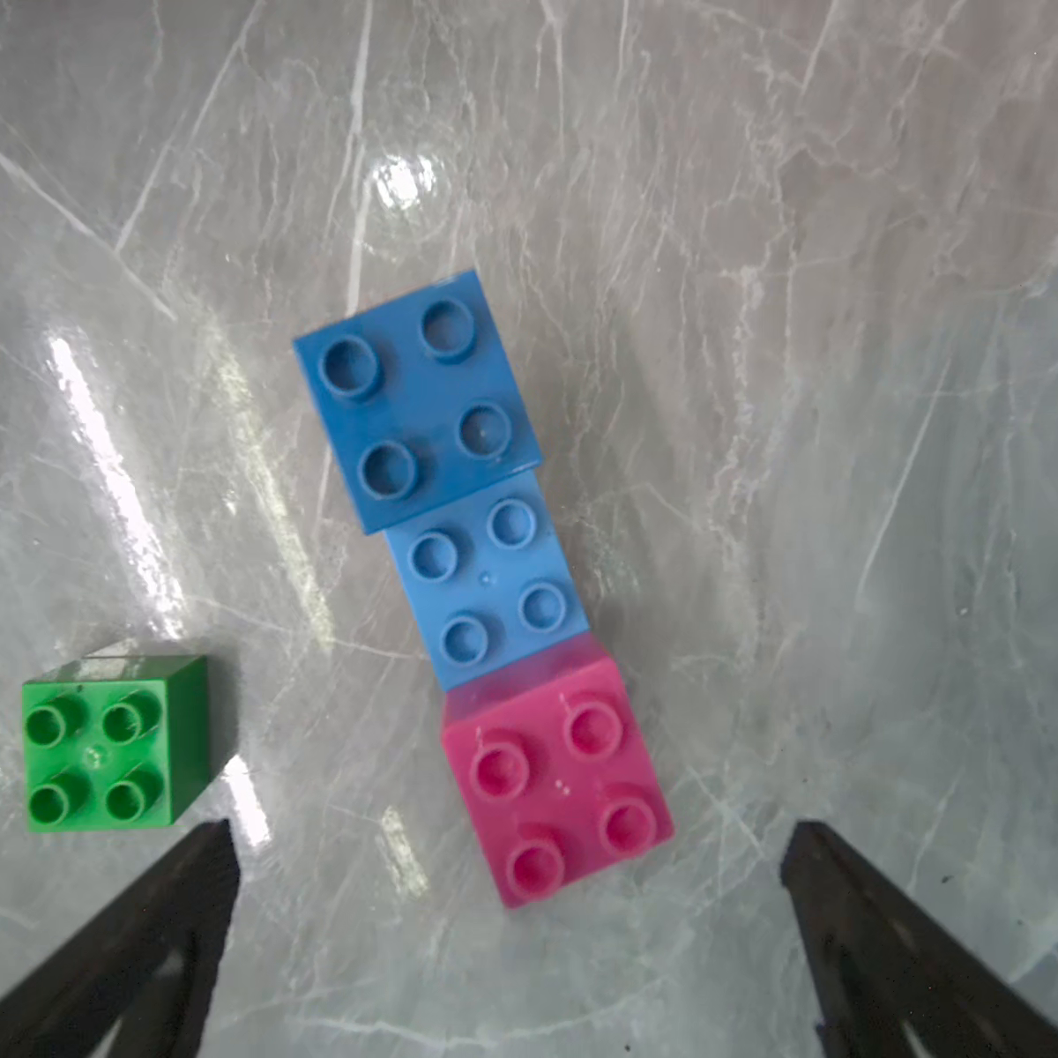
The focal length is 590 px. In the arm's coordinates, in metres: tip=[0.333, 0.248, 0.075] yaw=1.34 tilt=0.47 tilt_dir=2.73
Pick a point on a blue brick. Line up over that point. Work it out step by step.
Blue brick: at (409, 372)
Where the gripper would land: (513, 841)
Gap right in the image ≈ -0.018 m
Gap up in the image ≈ 0.073 m
Image right, in the arm's axes = (cos(yaw), sin(yaw)) = (cos(1.34), sin(1.34)) = (0.229, 0.973)
Image up, in the arm's axes = (-sin(yaw), cos(yaw)) = (-0.973, 0.229)
Move = gap right · image right + gap up · image up = -0.018 · (0.229, 0.973) + 0.073 · (-0.973, 0.229) = (-0.075, -0.001) m
New position = tip + move = (0.333, 0.248) + (-0.075, -0.001) = (0.258, 0.247) m
Length of the move = √((-0.075)² + (-0.001)²) = 0.075 m
Already lined up (within 0.02 m)? 0.075 ≥ 0.02, so no
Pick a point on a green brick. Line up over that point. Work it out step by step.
Green brick: at (115, 714)
Where the gripper would land: (513, 841)
Gap right in the image ≈ -0.085 m
Gap up in the image ≈ 0.010 m
Image right, in the arm's axes = (cos(yaw), sin(yaw)) = (cos(1.34), sin(1.34)) = (0.229, 0.973)
Image up, in the arm's axes = (-sin(yaw), cos(yaw)) = (-0.973, 0.229)
Move = gap right · image right + gap up · image up = -0.085 · (0.229, 0.973) + 0.010 · (-0.973, 0.229) = (-0.029, -0.080) m
New position = tip + move = (0.333, 0.248) + (-0.029, -0.080) = (0.304, 0.168) m
Length of the move = √((-0.029)² + (-0.080)²) = 0.085 m
Already lined up (within 0.02 m)? 0.085 ≥ 0.02, so no
